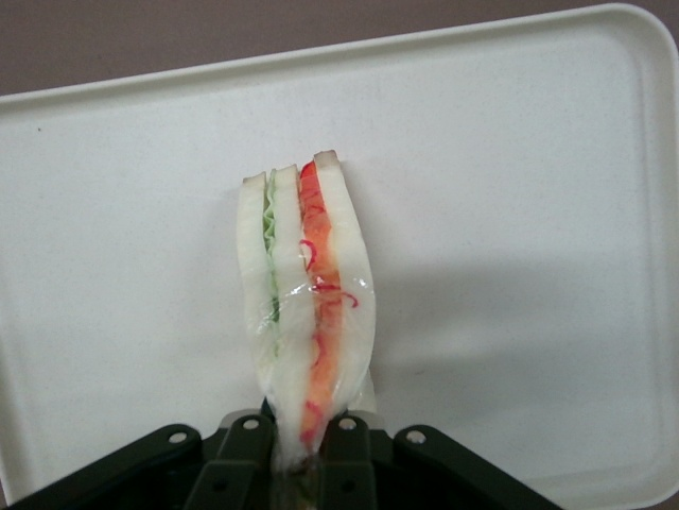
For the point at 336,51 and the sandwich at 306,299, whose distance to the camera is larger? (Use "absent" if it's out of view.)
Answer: point at 336,51
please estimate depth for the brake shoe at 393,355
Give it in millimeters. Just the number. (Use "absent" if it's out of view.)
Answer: absent
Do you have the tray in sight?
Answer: Yes
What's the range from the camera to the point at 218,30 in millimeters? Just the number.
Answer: 208
